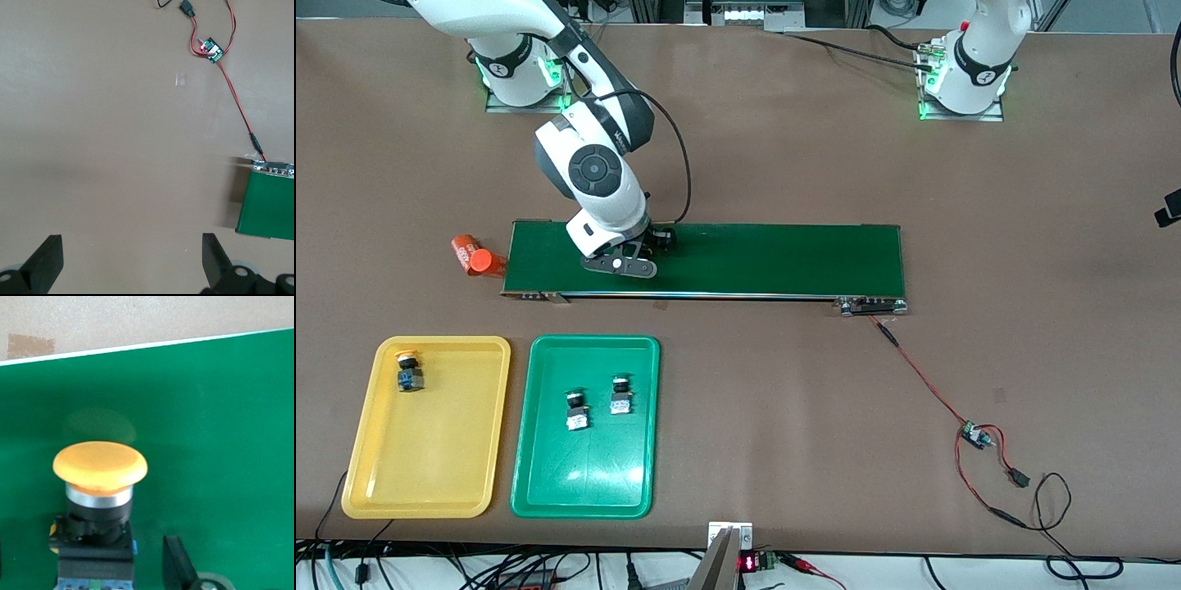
[request] How far the fingers are from the belt at (277, 434), in cm? Digits only.
[reply] 10.7
[request] What is the fingertip distance to the yellow-capped button at (99, 466), in cm? Digits only.
[reply] 5.4
